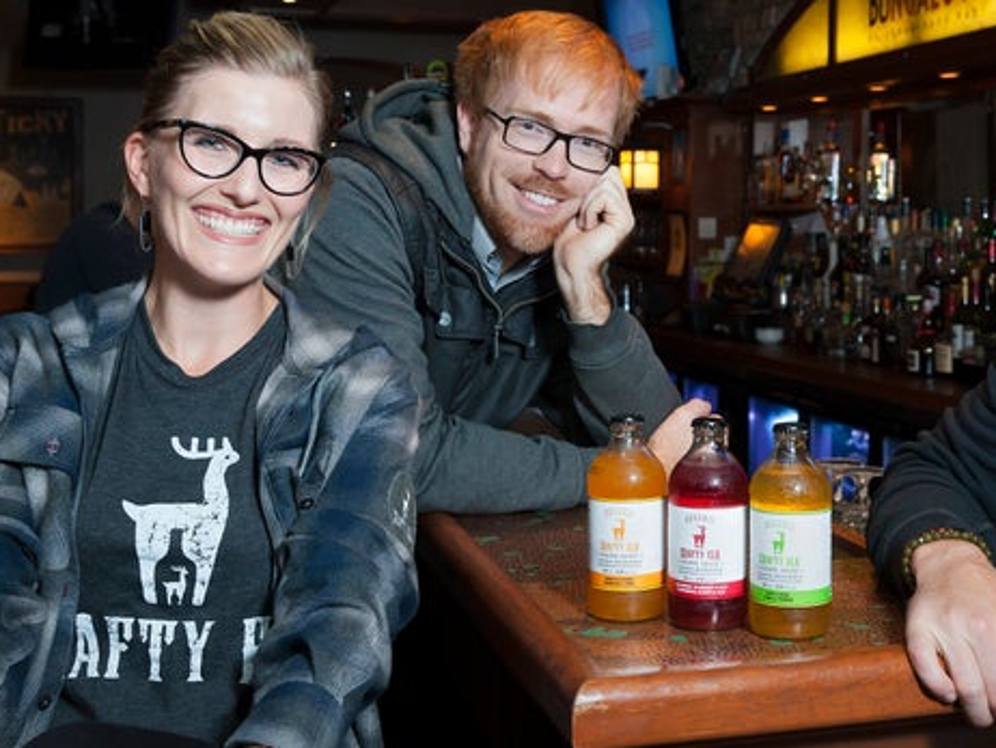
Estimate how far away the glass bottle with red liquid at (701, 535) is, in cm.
142.9
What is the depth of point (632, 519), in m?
1.458
